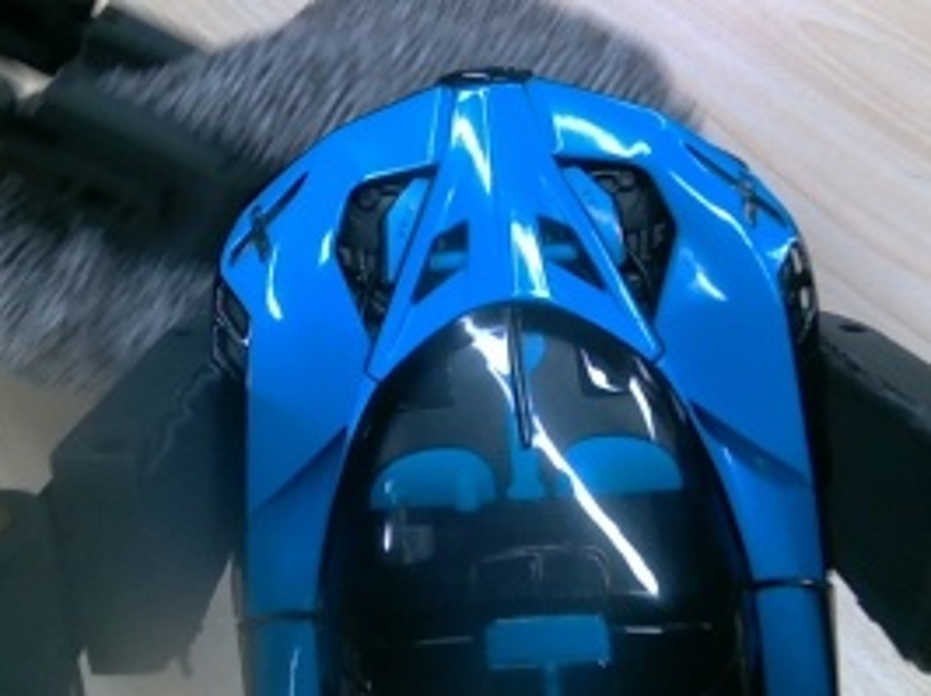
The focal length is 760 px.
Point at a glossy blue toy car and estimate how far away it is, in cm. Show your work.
Pixel: (516, 313)
Opposite edges: (250, 420), (799, 390)
Size in the image = sqrt((799 - 250)^2 + (420 - 390)^2) = 550 px
Actual size ≈ 5.1 cm
Depth = focal length * actual size / size in the image = 760 * 5.1 / 550 = 7.0 cm
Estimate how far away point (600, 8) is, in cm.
25.5
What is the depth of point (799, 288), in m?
0.073
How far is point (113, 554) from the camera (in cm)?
6.1
